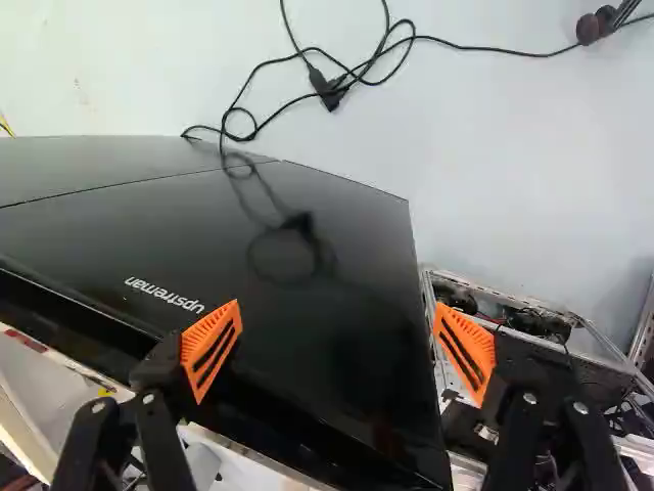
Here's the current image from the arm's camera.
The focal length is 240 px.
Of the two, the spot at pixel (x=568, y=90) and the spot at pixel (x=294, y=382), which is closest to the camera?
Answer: That's the spot at pixel (x=294, y=382).
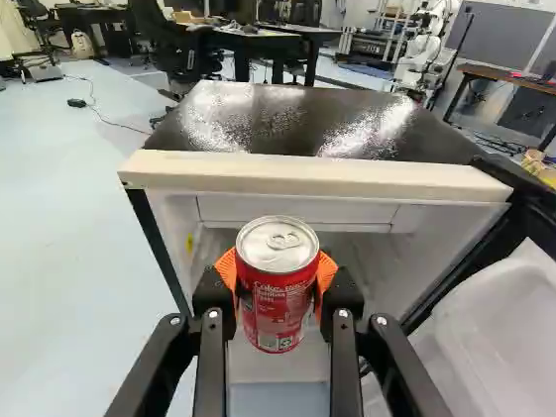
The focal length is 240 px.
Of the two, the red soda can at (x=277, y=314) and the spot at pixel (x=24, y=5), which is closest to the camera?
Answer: That's the red soda can at (x=277, y=314).
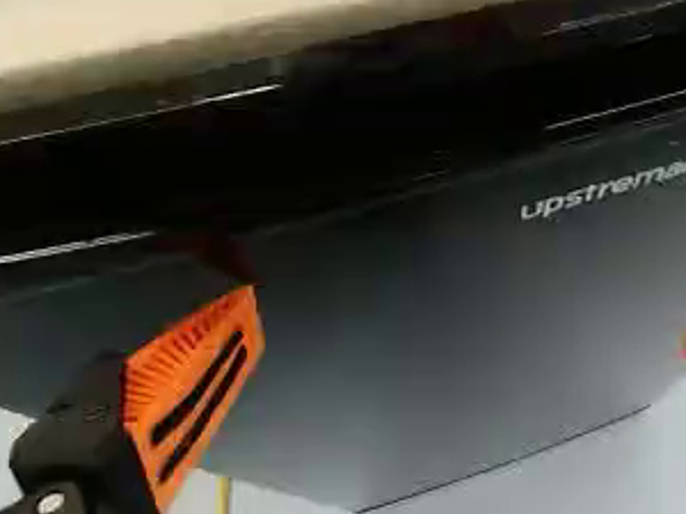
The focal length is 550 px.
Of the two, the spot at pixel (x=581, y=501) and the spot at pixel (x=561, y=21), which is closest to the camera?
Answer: That's the spot at pixel (x=561, y=21).
